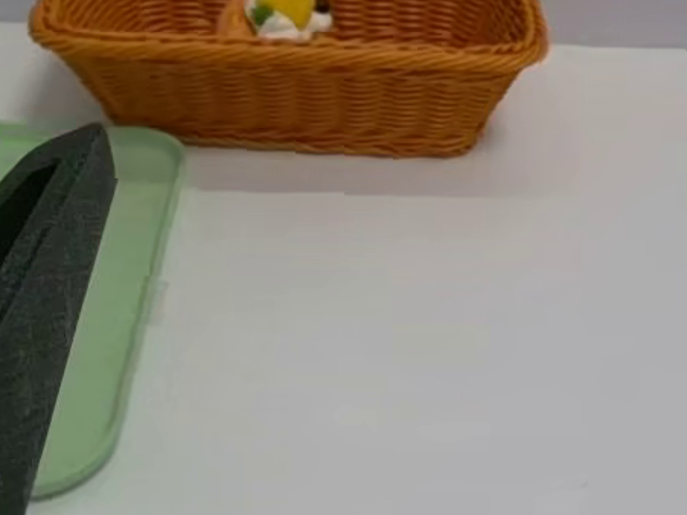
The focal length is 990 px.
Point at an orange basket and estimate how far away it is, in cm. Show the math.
Pixel: (383, 89)
Endpoints: (30, 21), (546, 51)
Size in pixels = √((546 - 30)² + (51 - 21)²) = 517 px
True size ≈ 28.3 cm
Depth = focal length × true size / size in pixels = 990 × 28.3 / 517 = 54.2 cm
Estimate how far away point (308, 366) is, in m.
0.47
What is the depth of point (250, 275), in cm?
51.3
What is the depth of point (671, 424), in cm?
44.9
